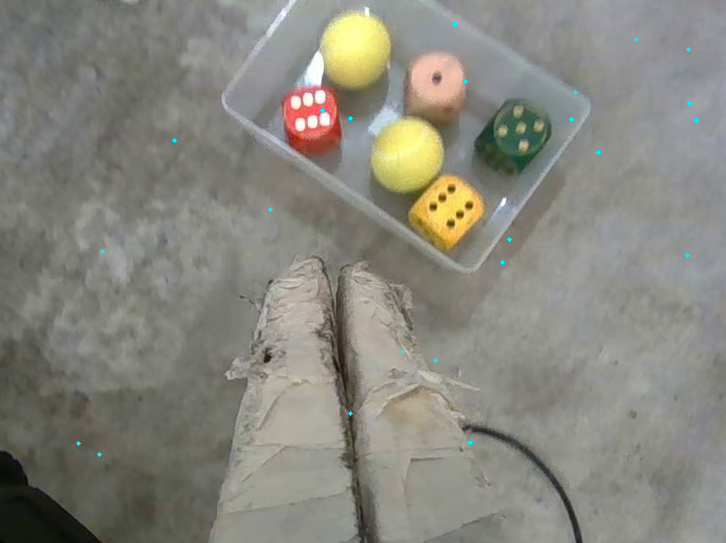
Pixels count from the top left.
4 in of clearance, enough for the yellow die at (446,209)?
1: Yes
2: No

1

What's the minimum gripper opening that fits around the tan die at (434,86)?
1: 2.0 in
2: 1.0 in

1

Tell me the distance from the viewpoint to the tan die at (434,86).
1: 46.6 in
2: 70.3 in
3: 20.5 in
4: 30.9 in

3

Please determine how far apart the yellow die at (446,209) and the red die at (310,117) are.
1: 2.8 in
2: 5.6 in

2

